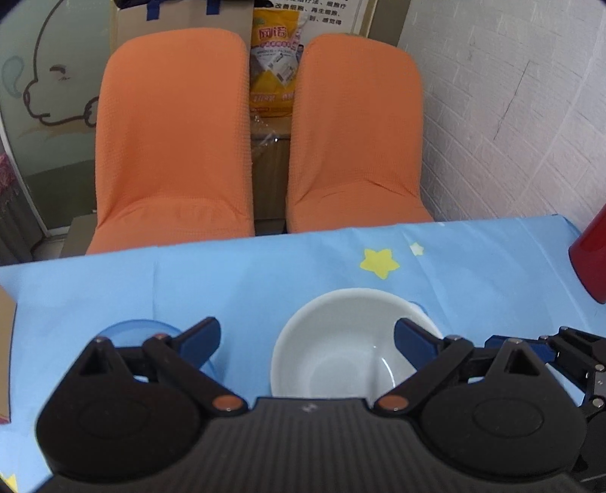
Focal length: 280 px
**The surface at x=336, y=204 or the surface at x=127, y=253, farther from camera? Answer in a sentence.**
Between the surface at x=336, y=204 and the surface at x=127, y=253, the one lying at greater depth is the surface at x=336, y=204.

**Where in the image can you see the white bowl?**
x=333, y=341

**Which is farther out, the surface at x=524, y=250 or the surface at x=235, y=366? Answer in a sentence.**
For the surface at x=524, y=250 versus the surface at x=235, y=366, the deeper object is the surface at x=524, y=250.

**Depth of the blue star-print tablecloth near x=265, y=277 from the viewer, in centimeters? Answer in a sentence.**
From the lens, the blue star-print tablecloth near x=265, y=277 is about 22.7 centimetres away.

